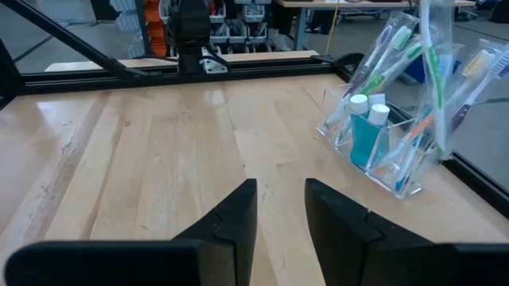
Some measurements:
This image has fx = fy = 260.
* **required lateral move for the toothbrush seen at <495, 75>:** Right.
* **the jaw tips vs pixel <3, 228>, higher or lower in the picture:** Higher.
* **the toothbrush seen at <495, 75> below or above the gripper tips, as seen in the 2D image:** Above.
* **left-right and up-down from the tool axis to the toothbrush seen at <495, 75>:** 23.8 centimetres right, 3.0 centimetres up.
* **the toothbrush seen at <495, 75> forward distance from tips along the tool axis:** 17.8 centimetres.
